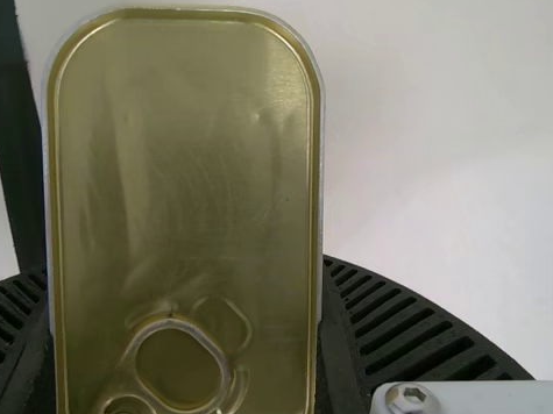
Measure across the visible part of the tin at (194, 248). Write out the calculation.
True span ≈ 5.3 cm
Edges: (49, 250), (320, 247)
Apparent span = √((320 − 49)² + (250 − 247)²) = 271 px
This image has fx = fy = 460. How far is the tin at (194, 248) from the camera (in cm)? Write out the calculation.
Distance = focal length × true span / apparent span = 460 × 5.3 / 271 = 9.0 cm
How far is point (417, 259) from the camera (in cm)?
18.5
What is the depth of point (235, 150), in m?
0.09
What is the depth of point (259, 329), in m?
0.09
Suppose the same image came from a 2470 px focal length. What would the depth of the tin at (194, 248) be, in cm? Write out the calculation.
Distance = focal length × true span / apparent span = 2470 × 5.3 / 271 = 48.3 cm
